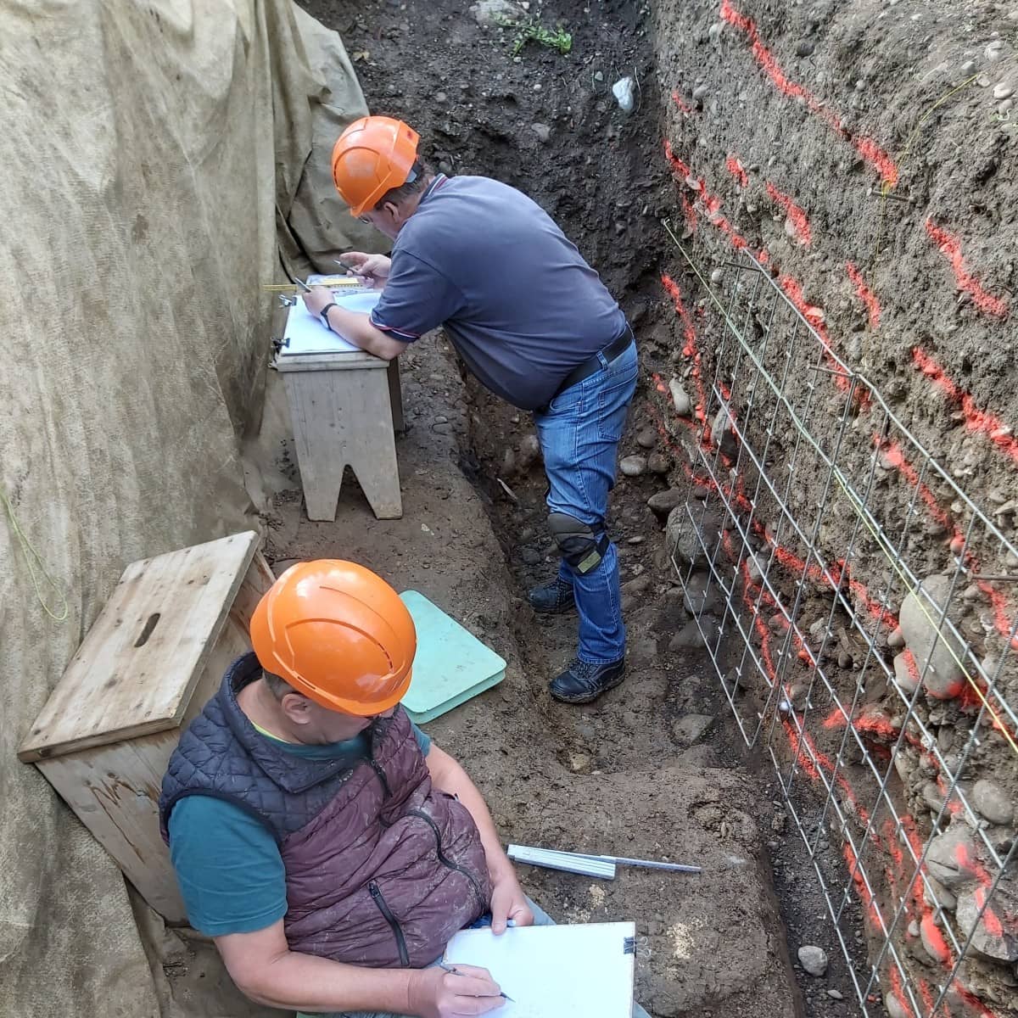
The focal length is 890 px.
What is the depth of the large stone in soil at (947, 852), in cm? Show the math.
Edge pixels: (950, 828), (950, 886)
True size ≈ 13.4 cm
Size in the image = 886 - 828 = 58 px
Distance = focal length * true size / size in the image = 890 * 13.4 / 58 = 205.6 cm
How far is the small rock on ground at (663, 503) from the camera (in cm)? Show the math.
Edge pixels: (652, 512), (679, 489)
True size ≈ 17.3 cm
Size in the image = sqrt((679 - 652)^2 + (512 - 489)^2) = 35 px
Distance = focal length * true size / size in the image = 890 * 17.3 / 35 = 439.9 cm
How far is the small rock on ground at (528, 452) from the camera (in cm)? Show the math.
Edge pixels: (525, 435), (530, 468)
True size ≈ 18.3 cm
Size in the image = sqrt((530 - 525)^2 + (468 - 435)^2) = 33 px
Distance = focal length * true size / size in the image = 890 * 18.3 / 33 = 493.5 cm
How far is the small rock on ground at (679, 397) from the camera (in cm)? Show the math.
Edge pixels: (675, 379), (685, 416)
True size ≈ 18.9 cm
Size in the image = sqrt((685 - 675)^2 + (416 - 379)^2) = 38 px
Distance = focal length * true size / size in the image = 890 * 18.9 / 38 = 442.7 cm
